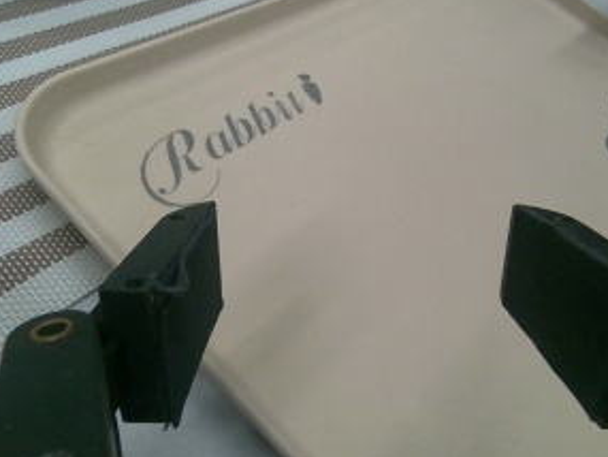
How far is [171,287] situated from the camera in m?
0.075

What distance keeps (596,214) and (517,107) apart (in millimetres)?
74

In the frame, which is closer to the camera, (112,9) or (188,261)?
(188,261)

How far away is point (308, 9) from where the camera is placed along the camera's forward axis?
25.5cm

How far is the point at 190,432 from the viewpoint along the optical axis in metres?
0.133

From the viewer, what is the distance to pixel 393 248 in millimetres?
184

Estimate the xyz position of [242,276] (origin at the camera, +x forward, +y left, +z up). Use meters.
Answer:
(0.161, 0.021, -0.017)

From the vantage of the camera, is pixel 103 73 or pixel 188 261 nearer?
pixel 188 261

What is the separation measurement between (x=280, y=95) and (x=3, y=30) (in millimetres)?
119

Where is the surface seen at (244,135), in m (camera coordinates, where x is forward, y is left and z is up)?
(0.197, 0.025, 0.039)

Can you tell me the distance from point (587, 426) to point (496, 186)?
0.108m

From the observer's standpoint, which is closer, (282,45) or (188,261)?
(188,261)

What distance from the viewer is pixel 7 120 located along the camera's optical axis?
0.572ft

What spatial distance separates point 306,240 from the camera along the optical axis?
0.176 meters

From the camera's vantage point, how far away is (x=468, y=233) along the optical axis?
0.199 m

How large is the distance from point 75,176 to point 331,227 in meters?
0.095

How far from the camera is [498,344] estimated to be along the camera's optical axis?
0.173m

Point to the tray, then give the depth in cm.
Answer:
(461,101), 25.1 cm
